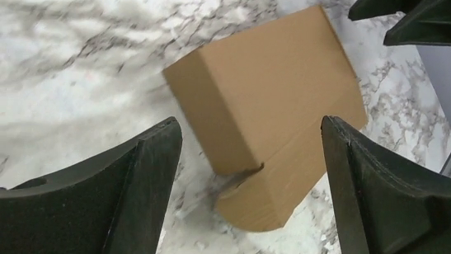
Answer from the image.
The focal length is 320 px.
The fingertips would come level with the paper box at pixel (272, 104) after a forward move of 0.063 m.
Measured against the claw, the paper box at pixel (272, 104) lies right.
